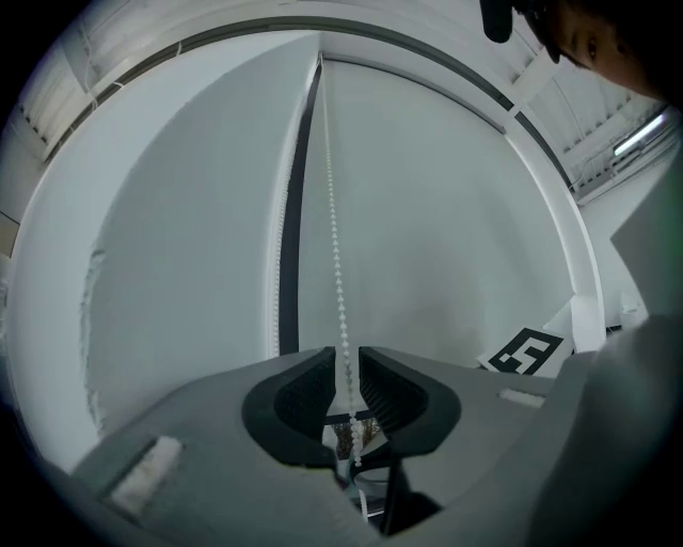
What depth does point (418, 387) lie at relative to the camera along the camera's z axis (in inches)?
2.21

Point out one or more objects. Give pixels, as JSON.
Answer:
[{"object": "bead chain", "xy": [336, 254]}]

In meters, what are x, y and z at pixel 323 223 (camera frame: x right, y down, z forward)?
(-0.027, -0.068, 0.223)

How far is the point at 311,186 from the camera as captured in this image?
24.0cm

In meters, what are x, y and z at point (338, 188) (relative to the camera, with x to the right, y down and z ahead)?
(-0.006, -0.133, 0.242)

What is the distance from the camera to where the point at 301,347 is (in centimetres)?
18.3

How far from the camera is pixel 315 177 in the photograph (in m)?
0.24

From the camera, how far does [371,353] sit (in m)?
0.10

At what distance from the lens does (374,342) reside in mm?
187

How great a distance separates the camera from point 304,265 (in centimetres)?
20.8

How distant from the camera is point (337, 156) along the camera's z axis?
0.26 m

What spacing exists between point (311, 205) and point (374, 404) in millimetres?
244

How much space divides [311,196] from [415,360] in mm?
245
